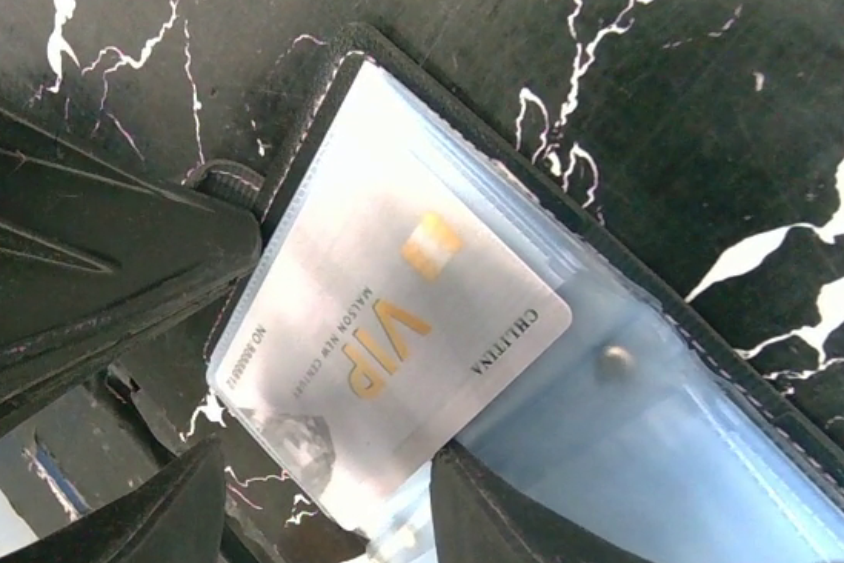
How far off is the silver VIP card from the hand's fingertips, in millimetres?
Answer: My estimate: 36 mm.
